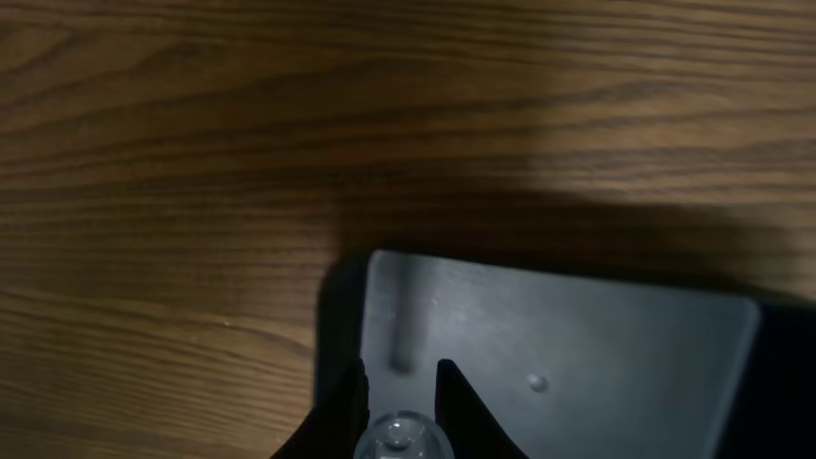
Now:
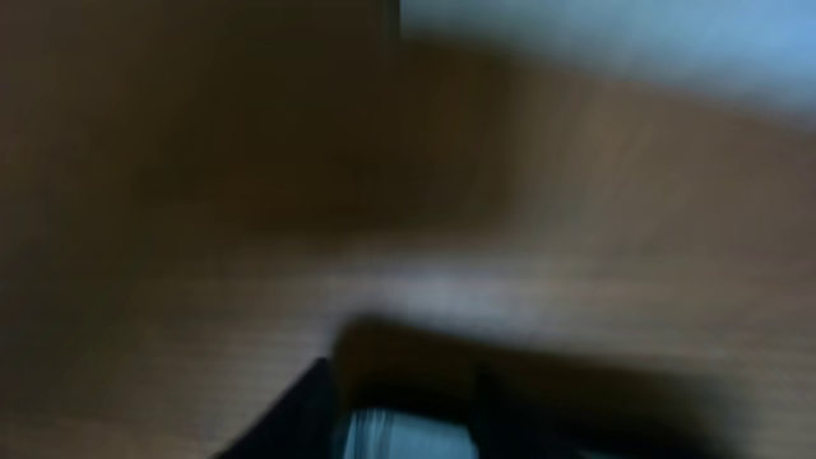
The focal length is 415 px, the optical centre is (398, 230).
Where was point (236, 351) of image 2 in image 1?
[249, 207]
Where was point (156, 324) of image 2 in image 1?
[169, 184]
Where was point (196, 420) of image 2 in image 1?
[220, 278]
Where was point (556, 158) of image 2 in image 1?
out of view
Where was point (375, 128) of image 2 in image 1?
out of view
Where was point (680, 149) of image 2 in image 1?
out of view
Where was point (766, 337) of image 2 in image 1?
out of view
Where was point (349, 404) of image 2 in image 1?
[366, 255]
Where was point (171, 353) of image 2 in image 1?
[187, 213]
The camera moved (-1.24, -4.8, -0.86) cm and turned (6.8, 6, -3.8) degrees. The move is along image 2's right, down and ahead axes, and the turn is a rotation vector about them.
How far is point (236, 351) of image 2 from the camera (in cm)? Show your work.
Same point in image 1: (249, 207)
Lens distortion: small
Corrected for the turn = (249, 207) rotated by (-6.8, -6, 3.8) degrees = (198, 245)
Parallax in y = 245 − 351 = -106 px
Pixels from centre = 245 − 230 = 15 px
Depth = (focal length × move down − pixels from centre × move ahead) ÷ parallax = (415 × (-4.8) − 15 × (-0.86)) ÷ (-106) = (-1992 − (-12.9)) ÷ (-106) = -1979.1 ÷ (-106) = 18.7 cm
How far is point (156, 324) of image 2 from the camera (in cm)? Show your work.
Same point in image 1: (169, 184)
Lens distortion: small
Corrected for the turn = (169, 184) rotated by (-6.8, -6, 3.8) degrees = (113, 215)
Parallax in y = 215 − 324 = -109 px
Pixels from centre = 215 − 230 = -15 px
Depth = (focal length × move down − pixels from centre × move ahead) ÷ parallax = (415 × (-4.8) − (-15) × (-0.86)) ÷ (-109) = (-1992 − 12.9) ÷ (-109) = -2004.9 ÷ (-109) = 18.4 cm
